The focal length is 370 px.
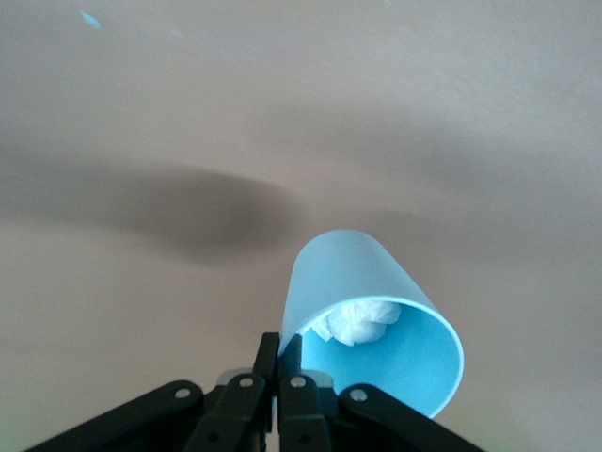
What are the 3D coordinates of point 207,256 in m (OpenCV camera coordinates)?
(-0.078, 0.021, 0.294)

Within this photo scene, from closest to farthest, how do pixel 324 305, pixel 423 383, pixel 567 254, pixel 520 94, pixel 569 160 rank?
pixel 324 305, pixel 423 383, pixel 520 94, pixel 569 160, pixel 567 254

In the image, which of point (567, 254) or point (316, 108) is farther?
point (567, 254)

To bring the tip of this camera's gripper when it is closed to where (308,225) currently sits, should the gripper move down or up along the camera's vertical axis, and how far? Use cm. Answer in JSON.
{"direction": "up", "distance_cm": 6.6}

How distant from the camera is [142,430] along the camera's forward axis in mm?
97

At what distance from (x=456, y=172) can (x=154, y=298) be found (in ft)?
0.874

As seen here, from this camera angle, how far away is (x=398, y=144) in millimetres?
270

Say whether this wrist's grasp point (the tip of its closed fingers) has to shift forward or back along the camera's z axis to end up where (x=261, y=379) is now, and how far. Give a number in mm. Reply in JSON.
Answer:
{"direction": "back", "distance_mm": 43}

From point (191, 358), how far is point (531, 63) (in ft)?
1.197

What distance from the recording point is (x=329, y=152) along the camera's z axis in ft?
0.875

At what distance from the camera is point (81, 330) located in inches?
12.25

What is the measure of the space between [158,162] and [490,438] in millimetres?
499

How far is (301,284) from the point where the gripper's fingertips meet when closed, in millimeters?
39

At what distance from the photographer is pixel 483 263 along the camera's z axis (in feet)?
1.073

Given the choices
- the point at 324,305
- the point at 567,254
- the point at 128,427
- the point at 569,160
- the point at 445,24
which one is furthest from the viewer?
the point at 567,254

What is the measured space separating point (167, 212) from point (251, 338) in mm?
141

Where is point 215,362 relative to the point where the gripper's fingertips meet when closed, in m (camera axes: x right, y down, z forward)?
(-0.073, 0.063, 0.181)

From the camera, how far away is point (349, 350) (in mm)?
204

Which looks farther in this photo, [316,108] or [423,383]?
[316,108]

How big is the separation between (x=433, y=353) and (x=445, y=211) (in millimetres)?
158

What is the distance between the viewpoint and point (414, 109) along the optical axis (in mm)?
260

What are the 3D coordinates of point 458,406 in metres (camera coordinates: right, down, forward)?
(0.178, 0.203, 0.417)

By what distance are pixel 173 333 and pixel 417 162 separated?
25.3 centimetres

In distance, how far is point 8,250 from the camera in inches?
10.71

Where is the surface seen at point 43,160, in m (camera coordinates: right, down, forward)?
(-0.177, -0.047, 0.246)

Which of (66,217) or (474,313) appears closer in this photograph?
(66,217)

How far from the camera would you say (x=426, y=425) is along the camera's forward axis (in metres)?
0.099
